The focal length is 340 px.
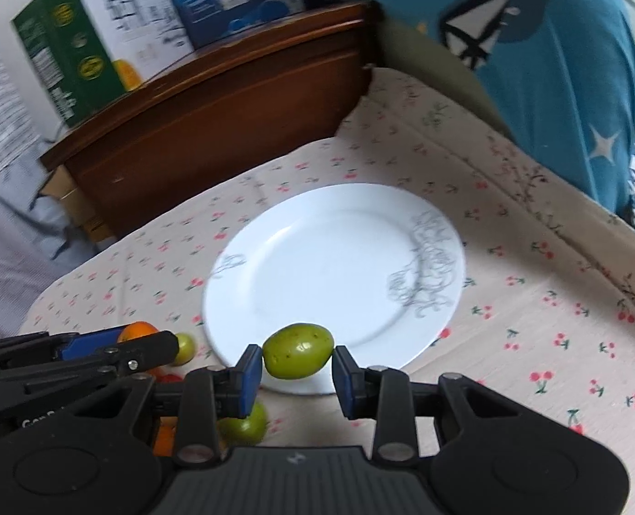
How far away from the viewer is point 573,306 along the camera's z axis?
18.4cm

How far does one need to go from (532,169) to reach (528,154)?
0.010m

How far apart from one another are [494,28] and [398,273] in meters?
0.191

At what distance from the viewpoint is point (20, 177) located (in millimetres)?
475

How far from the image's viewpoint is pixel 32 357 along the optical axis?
0.147 metres

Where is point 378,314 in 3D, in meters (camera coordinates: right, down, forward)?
(0.042, 0.039, 0.230)

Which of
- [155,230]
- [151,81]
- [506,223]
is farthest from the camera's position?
[155,230]

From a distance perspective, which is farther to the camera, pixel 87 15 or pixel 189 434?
pixel 87 15

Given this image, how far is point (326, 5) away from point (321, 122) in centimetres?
22.3

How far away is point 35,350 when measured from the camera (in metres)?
0.149

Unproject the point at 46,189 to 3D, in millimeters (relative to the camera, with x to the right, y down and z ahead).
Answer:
(-558, -150, 535)

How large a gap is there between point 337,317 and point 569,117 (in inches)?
7.93

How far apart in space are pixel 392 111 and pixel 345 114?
0.094 metres

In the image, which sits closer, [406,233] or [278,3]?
[406,233]

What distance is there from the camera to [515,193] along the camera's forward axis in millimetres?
219

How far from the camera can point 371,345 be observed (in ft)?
0.686

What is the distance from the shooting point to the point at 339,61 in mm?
373

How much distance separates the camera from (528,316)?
0.631 ft

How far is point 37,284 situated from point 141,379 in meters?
0.691

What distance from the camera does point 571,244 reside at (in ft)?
0.609

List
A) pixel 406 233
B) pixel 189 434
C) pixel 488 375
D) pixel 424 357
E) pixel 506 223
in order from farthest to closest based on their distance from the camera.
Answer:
1. pixel 406 233
2. pixel 506 223
3. pixel 424 357
4. pixel 488 375
5. pixel 189 434

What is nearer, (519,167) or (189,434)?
(189,434)

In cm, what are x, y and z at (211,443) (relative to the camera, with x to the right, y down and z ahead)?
(-2.1, 3.7, 5.8)
